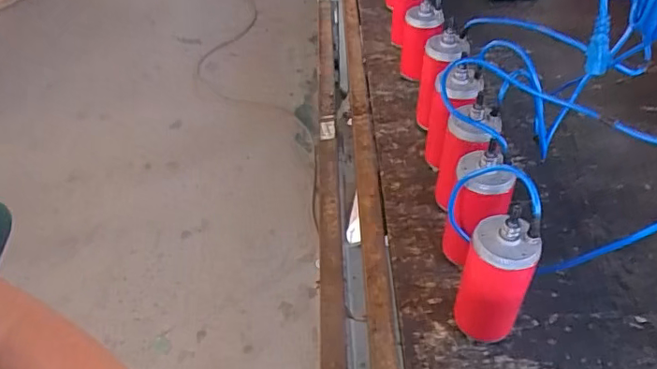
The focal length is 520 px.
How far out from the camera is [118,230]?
1.79m

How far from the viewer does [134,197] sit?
1946mm

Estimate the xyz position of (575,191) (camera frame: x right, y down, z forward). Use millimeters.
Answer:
(406, 12, 857)

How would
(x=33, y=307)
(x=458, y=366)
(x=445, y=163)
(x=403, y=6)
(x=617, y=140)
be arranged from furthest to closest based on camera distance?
(x=403, y=6), (x=617, y=140), (x=445, y=163), (x=458, y=366), (x=33, y=307)

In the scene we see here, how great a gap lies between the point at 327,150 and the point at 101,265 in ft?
3.45

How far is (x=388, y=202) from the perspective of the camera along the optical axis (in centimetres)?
85.4

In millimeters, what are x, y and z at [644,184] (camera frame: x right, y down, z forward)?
(515, 1, 850)

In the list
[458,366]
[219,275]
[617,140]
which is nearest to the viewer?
[458,366]

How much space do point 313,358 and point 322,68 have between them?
800 mm

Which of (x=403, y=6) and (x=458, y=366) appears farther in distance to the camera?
(x=403, y=6)

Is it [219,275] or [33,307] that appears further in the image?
[219,275]

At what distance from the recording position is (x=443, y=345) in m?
0.68

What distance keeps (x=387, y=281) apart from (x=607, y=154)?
46.6 centimetres

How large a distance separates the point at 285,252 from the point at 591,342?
3.785 ft

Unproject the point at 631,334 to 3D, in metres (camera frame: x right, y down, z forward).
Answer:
(0.394, 0.195, 0.678)

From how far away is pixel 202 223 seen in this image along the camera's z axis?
181.8cm

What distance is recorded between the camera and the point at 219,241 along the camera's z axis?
1.74 m

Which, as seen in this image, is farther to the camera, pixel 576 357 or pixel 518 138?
pixel 518 138

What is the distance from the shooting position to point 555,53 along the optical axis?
121.5 cm

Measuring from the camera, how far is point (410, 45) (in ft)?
3.60

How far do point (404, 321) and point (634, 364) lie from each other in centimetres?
28.6

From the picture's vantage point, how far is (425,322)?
0.70 m

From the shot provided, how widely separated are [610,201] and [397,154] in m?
0.35
